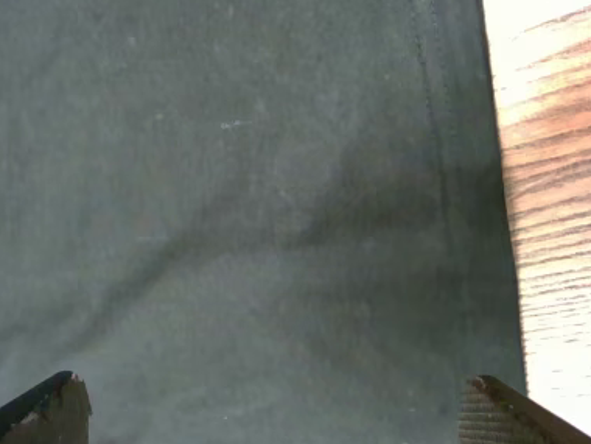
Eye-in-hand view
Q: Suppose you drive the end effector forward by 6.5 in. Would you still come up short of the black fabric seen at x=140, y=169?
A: No.
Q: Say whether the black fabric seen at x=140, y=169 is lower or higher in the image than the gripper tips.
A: The black fabric seen at x=140, y=169 is higher in the image.
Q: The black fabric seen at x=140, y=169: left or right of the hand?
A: Left, as far as I can tell.
